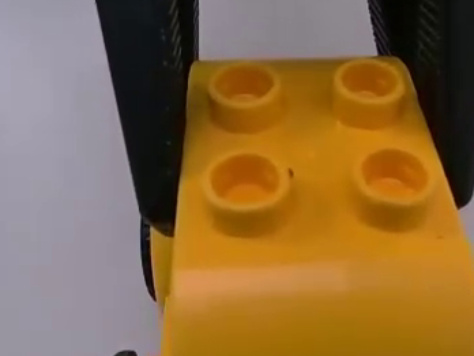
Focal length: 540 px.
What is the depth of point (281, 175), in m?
0.064
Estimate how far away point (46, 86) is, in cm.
17.6
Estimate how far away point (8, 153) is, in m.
0.154
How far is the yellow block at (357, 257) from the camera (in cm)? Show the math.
Real span: about 3.4 cm
Edge pixels: (172, 276), (469, 247)
Span in the image = sqrt((469 - 172)^2 + (276 - 247)^2) = 298 px
Depth = focal length * real span / span in the image = 540 * 3.4 / 298 = 6.2 cm
